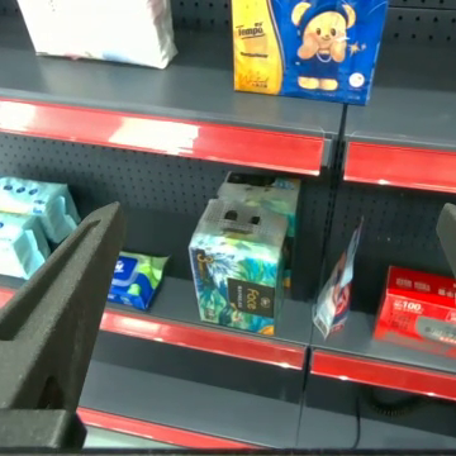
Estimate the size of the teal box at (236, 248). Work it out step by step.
Actual size ≈ 20.9 cm
Opposite edges: (231, 325), (240, 203)
Size in the image = √((240 − 231)² + (325 − 203)²) = 122 px
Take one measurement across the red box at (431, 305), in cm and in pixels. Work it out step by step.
Actual size ≈ 11.0 cm
Opposite edges: (427, 341), (436, 274)
Size in the image = √((436 − 427)² + (341 − 274)²) = 68 px
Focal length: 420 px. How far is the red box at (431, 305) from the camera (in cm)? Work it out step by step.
Distance from the camera = focal length × actual size / size in the image = 420 × 11.0 / 68 = 67.9 cm
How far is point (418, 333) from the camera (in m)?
0.677
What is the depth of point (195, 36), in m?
0.654
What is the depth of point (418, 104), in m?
0.491
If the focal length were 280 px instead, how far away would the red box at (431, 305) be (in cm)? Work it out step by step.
Distance from the camera = focal length × actual size / size in the image = 280 × 11.0 / 68 = 45.3 cm
